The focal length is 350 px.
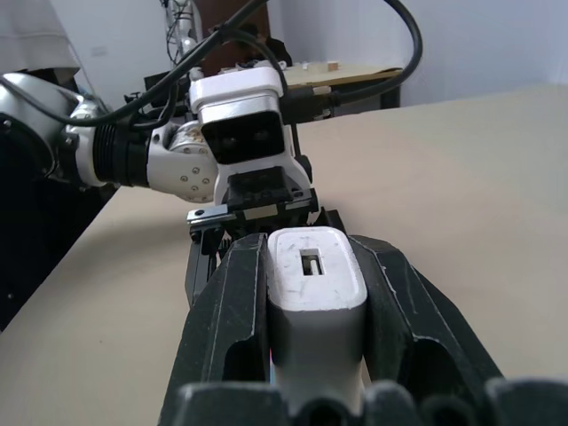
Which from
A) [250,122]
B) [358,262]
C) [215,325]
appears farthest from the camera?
[250,122]

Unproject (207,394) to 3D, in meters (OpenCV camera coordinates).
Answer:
(-0.010, 0.026, 0.050)

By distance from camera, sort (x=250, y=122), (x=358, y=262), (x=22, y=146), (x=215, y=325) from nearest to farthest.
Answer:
(x=215, y=325)
(x=358, y=262)
(x=250, y=122)
(x=22, y=146)

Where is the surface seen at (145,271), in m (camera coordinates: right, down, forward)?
(-0.114, 0.050, 0.295)

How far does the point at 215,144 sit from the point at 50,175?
177 millimetres

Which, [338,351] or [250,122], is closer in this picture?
[338,351]

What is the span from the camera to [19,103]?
0.251 m

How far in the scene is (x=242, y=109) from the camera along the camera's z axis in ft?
0.564

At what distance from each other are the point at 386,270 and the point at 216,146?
13.5cm

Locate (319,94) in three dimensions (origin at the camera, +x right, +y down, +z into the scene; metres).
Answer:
(0.021, -0.064, 0.188)

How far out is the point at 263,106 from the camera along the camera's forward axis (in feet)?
0.563

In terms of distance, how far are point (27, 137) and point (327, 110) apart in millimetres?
219

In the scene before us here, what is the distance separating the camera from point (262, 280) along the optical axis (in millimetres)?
71

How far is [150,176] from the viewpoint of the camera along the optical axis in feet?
0.938

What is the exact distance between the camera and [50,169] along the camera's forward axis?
27.3 centimetres

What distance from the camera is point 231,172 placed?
0.680ft

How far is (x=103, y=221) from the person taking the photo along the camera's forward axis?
0.398 metres

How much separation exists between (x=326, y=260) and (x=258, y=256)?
0.017 meters

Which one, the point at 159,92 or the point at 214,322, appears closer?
the point at 214,322

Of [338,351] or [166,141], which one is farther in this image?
[166,141]

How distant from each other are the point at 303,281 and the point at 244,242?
18 millimetres

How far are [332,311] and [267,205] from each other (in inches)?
4.89

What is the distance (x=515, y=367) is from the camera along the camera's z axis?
0.165 meters
